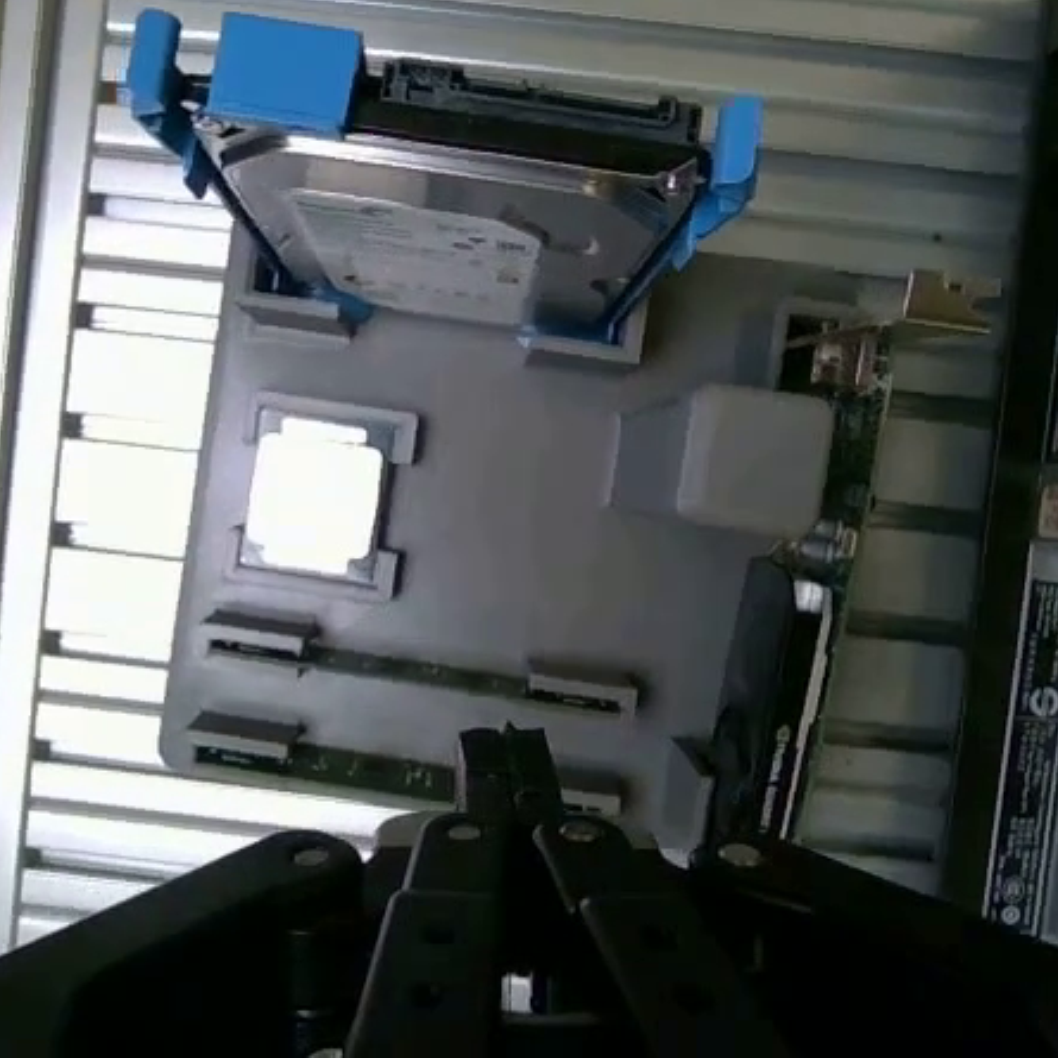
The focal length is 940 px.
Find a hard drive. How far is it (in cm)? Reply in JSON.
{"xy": [417, 189], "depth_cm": 19.1}
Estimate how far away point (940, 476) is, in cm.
32.8
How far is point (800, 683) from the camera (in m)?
0.251
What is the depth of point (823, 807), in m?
0.333
